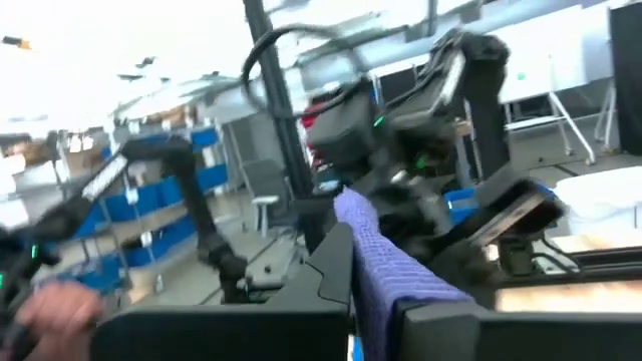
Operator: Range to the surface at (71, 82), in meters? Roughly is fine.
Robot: Estimated at 3.3m.
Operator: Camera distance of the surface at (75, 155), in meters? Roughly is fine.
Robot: I'd say 3.3m.
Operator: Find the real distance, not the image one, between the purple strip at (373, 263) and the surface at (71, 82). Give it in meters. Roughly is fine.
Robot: Estimated: 4.2m.
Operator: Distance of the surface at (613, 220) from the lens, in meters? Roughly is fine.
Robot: That's 1.5m.
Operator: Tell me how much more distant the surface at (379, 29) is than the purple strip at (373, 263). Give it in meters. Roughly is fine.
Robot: Around 4.0m deeper.
